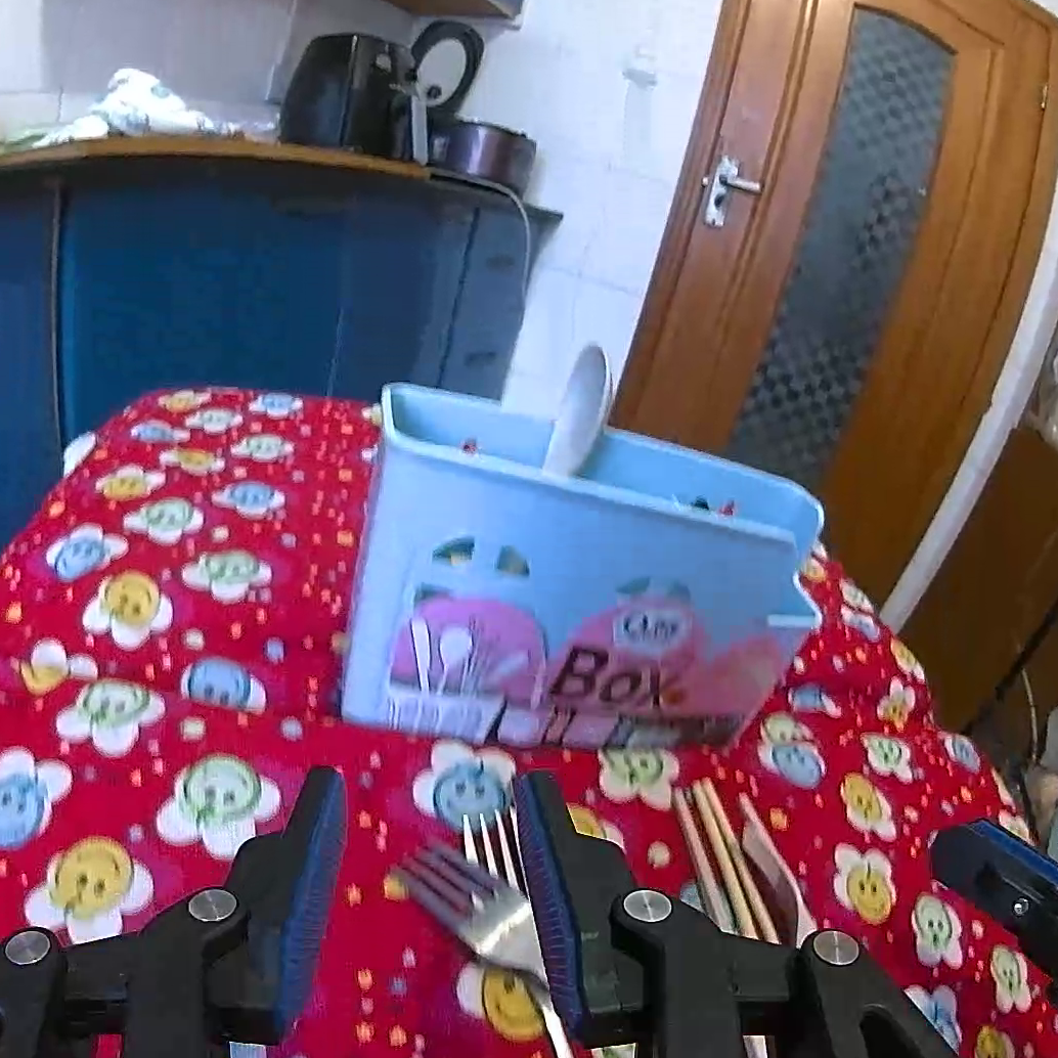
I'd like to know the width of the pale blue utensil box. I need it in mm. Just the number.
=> 126
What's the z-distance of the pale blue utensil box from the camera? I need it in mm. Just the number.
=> 205
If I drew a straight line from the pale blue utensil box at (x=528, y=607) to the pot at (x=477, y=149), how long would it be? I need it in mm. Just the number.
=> 1341
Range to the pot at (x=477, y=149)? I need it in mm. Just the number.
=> 1083
